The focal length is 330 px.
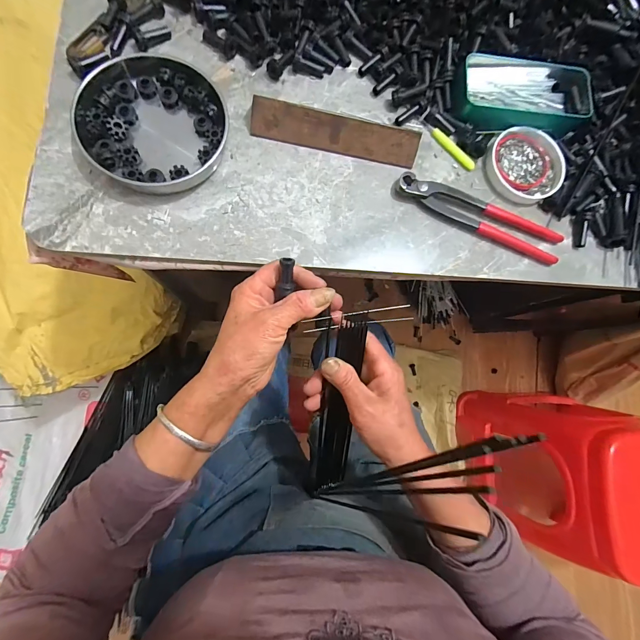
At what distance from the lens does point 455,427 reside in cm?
114.0

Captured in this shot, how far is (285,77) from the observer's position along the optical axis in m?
0.382

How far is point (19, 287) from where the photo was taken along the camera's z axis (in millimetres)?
693

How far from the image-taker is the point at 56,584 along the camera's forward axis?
0.755 ft

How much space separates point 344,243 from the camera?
356 millimetres

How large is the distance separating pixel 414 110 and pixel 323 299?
0.270m

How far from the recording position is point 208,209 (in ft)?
1.124

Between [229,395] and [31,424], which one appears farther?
[31,424]

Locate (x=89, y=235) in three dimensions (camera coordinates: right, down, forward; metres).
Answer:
(-0.225, -0.082, 0.325)

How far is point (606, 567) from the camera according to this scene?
714 millimetres

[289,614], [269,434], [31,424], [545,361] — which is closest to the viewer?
[289,614]

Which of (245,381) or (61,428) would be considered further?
(61,428)

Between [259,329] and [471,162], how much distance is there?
0.320m

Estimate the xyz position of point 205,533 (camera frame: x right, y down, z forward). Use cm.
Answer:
(-14.0, 26.0, 40.4)

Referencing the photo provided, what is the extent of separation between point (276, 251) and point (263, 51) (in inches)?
9.06

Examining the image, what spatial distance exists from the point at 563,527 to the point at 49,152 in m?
1.158

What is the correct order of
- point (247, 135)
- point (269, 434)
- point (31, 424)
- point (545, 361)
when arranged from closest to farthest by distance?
point (247, 135) < point (269, 434) < point (31, 424) < point (545, 361)

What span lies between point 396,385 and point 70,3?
0.538 metres

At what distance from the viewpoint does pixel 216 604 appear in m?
0.234

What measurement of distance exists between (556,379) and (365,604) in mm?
1277

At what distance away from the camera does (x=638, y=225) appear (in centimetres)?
40.4

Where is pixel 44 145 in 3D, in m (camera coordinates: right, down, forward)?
(-0.276, -0.175, 0.334)

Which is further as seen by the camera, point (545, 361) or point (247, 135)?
point (545, 361)
